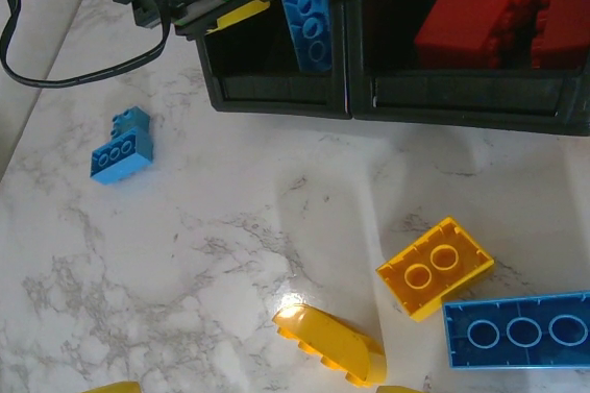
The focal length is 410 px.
With the sloped yellow brick near x=329, y=345 as the reference, is the square yellow brick near x=434, y=267 to its left or right in the image?

Right

To bring the sloped yellow brick near x=329, y=345 to the lone blue brick near x=121, y=150, is the motion to the right or to the left in the image?

Left

Which side of the image would the flat blue brick near x=517, y=329 move toward on its way to the lone blue brick near x=121, y=150, the left or the right?

Left

